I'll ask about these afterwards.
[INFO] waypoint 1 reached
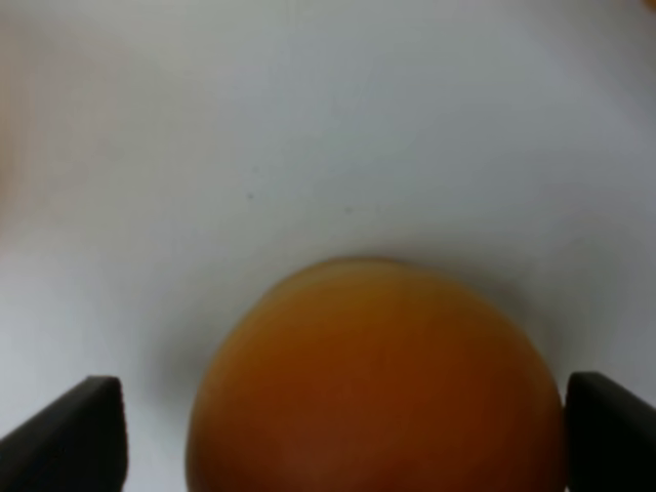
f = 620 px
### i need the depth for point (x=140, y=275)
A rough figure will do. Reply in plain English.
I'd estimate 14 cm.

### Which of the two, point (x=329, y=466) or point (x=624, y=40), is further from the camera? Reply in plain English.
That would be point (x=624, y=40).

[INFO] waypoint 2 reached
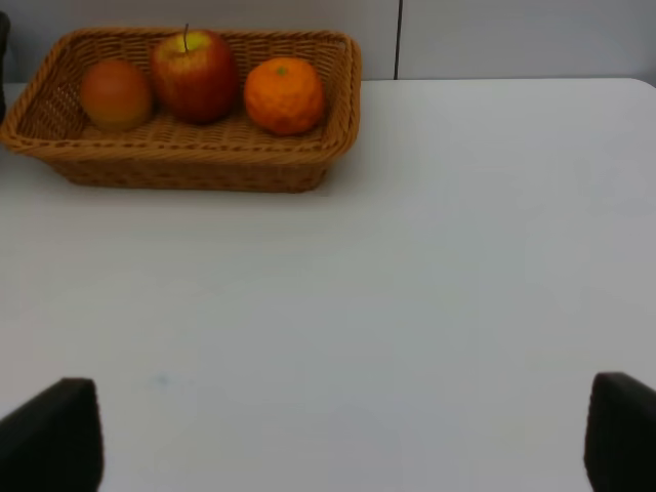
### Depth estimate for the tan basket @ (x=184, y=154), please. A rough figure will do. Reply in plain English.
I'd estimate 50 cm.

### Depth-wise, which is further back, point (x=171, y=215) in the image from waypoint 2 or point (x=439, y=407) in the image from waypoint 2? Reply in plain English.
Farther: point (x=171, y=215) in the image from waypoint 2

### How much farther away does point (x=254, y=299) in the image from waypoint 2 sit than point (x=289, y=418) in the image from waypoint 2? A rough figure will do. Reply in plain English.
Point (x=254, y=299) in the image from waypoint 2 sits 7 cm further back.

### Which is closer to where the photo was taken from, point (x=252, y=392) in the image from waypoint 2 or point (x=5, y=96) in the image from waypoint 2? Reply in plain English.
Point (x=252, y=392) in the image from waypoint 2.

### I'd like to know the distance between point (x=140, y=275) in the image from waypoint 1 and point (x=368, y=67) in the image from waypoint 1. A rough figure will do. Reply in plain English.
Straight line: 7 cm.

